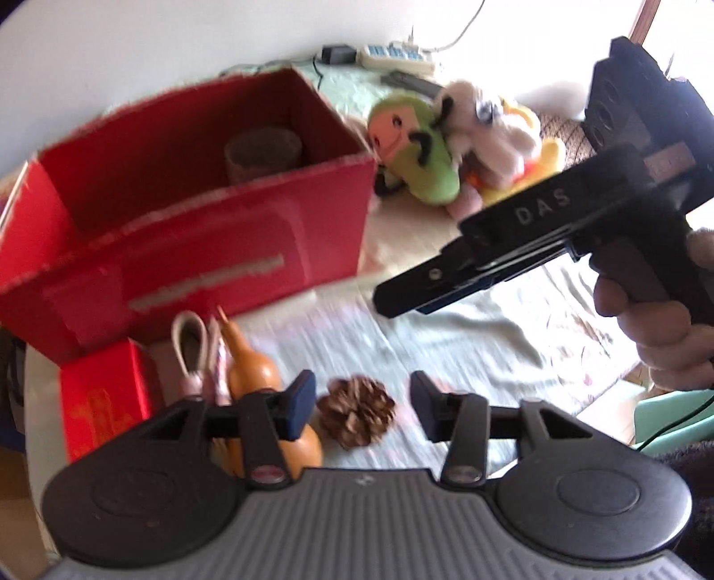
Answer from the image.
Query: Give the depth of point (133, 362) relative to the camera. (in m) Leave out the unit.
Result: 0.18
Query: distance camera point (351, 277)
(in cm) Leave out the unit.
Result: 27
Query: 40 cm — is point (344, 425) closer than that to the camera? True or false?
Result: true
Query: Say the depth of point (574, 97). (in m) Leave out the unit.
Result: 0.76
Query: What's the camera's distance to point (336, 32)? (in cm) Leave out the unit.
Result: 53
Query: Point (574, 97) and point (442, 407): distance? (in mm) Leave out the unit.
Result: 1129
